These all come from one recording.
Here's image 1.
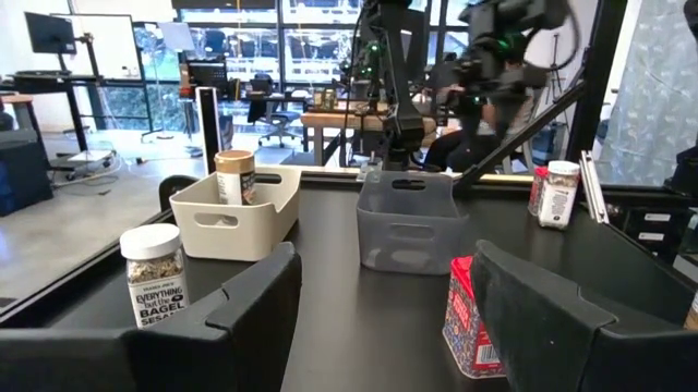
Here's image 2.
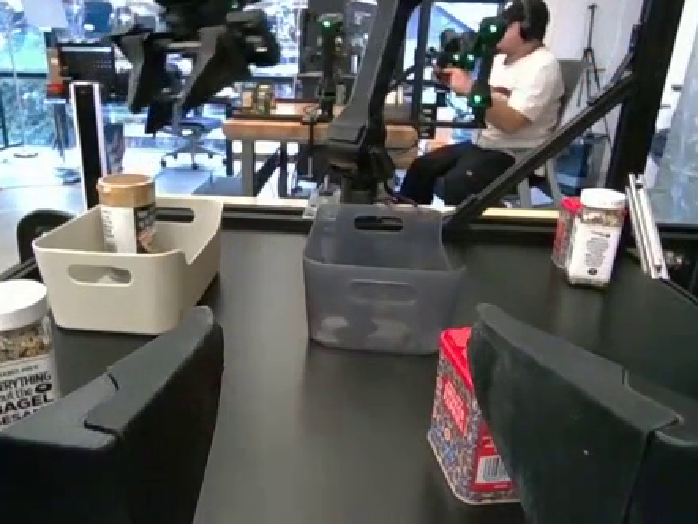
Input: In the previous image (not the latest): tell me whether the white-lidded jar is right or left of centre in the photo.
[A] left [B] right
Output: A
